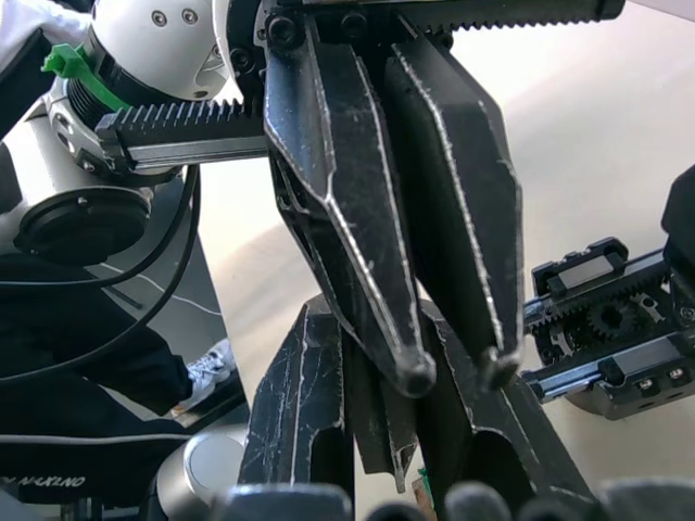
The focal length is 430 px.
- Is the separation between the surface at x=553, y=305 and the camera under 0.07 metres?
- No.
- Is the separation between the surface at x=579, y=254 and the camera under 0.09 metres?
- No.
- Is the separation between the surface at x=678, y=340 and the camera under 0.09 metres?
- No.
